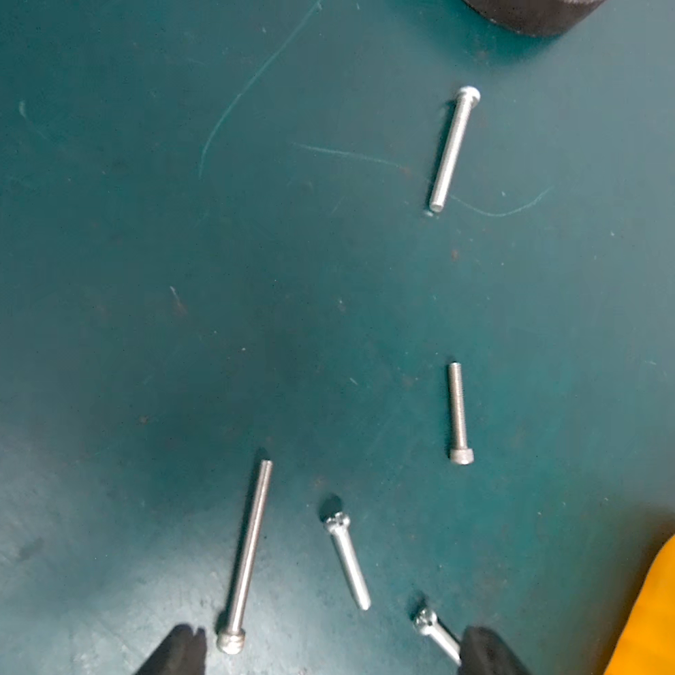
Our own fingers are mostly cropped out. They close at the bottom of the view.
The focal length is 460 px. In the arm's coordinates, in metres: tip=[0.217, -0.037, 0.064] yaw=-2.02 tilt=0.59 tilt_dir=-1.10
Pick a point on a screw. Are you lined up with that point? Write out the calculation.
Screw: at (465, 100)
Where the gripper would land: (270, 565)
Error right in the picture ~ 0.072 m
Error up in the picture ~ 0.151 m
Picture right, in the arm's axes = (cos(yaw), sin(yaw)) = (cos(-2.02), sin(-2.02)) = (-0.434, -0.901)
Picture up, in the arm's axes = (-sin(yaw), cos(yaw)) = (0.901, -0.434)
Move = error right * picture right + error up * picture up = 0.072 * (-0.434, -0.901) + 0.151 * (0.901, -0.434) = (0.105, -0.130) m
New position = tip + move = (0.217, -0.037) + (0.105, -0.130) = (0.322, -0.167) m
Distance to move = sqrt(0.105**2 + (-0.130)**2) = 0.167 m
Lined up (within 0.02 m)? 0.167 >= 0.02, so no
